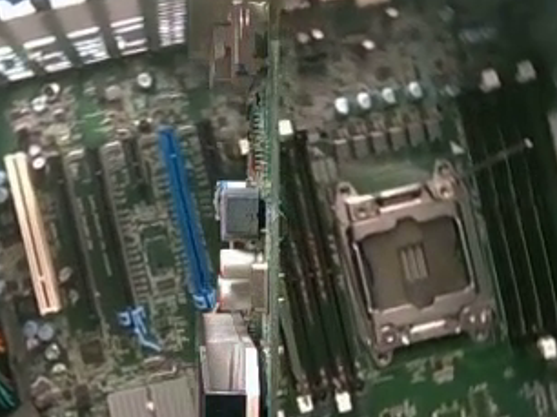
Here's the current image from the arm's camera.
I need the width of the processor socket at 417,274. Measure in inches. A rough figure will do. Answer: Something like 3 inches.
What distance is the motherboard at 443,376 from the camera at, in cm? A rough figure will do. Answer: Its depth is about 40 centimetres.
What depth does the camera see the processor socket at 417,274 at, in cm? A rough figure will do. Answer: The processor socket at 417,274 sits about 39 centimetres away.
